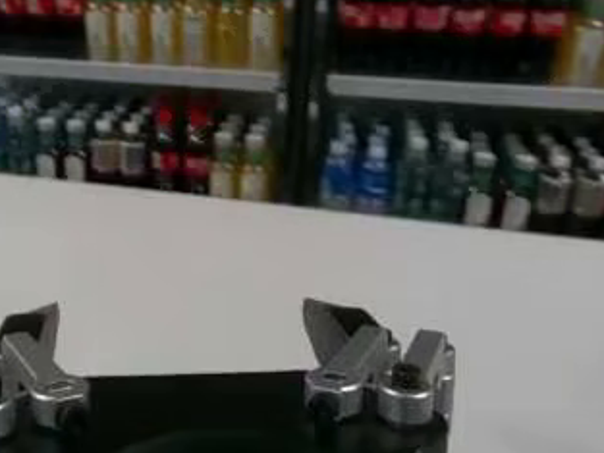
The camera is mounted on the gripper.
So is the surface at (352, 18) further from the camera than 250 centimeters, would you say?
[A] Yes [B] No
[B]
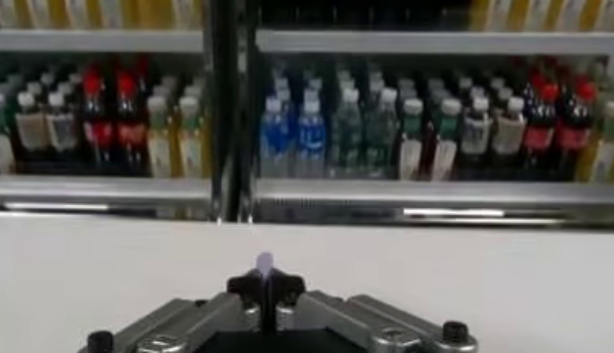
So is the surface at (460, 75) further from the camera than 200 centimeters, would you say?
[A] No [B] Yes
[A]
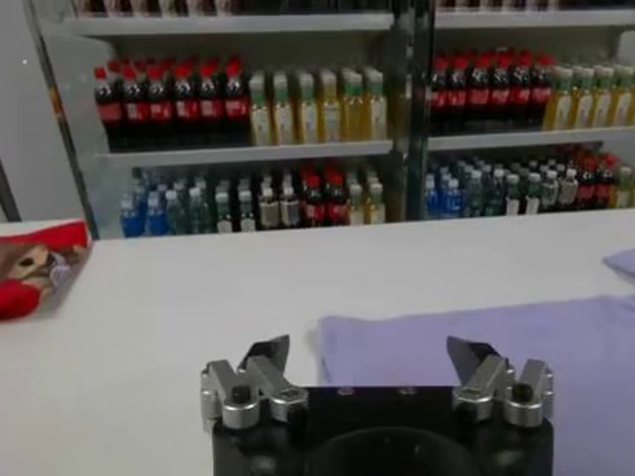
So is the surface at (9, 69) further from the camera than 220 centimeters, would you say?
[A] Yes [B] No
[B]
